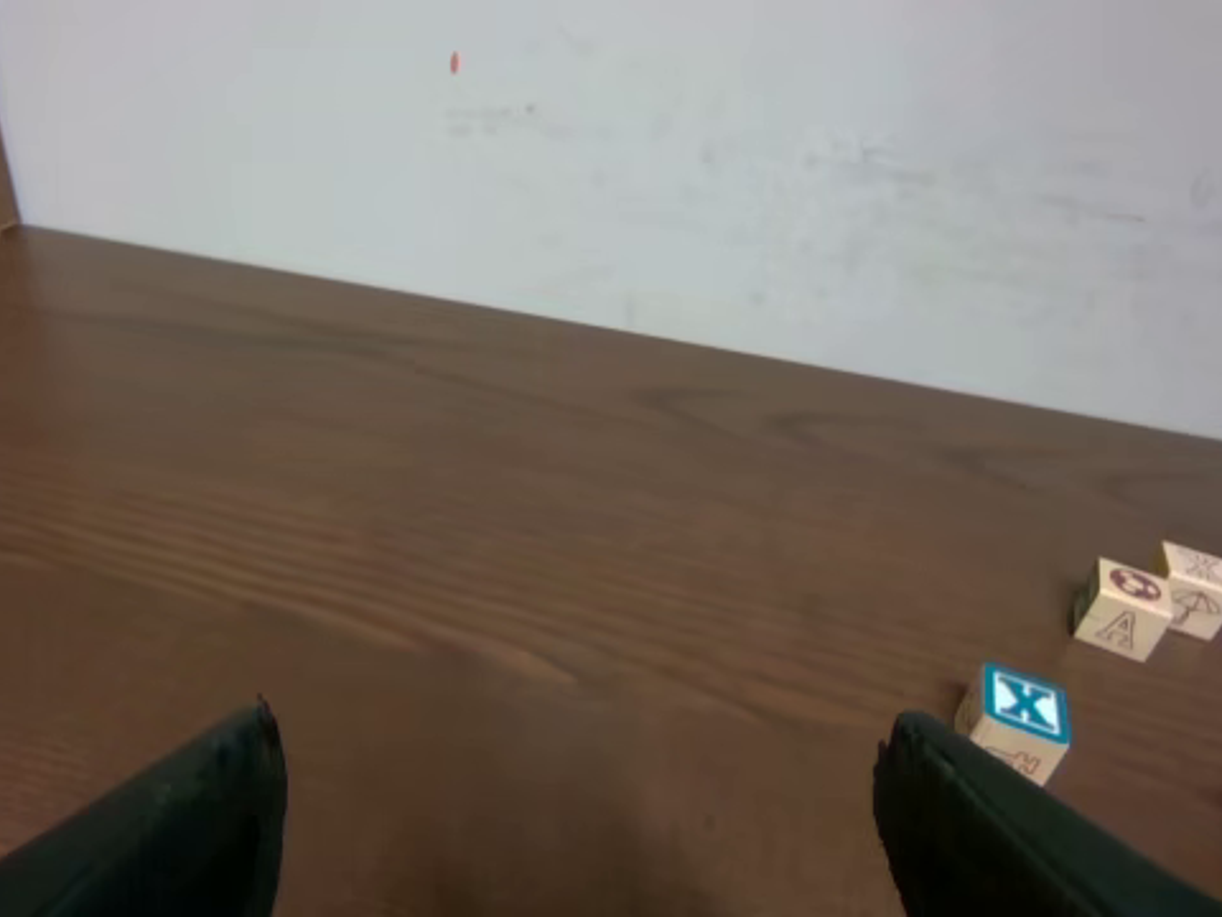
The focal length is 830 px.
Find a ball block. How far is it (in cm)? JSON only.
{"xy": [1123, 607], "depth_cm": 36.2}
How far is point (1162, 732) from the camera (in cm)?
33.6
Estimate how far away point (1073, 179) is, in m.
0.51
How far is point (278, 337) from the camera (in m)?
0.54
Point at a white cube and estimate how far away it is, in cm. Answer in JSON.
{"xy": [1202, 587], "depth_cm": 37.6}
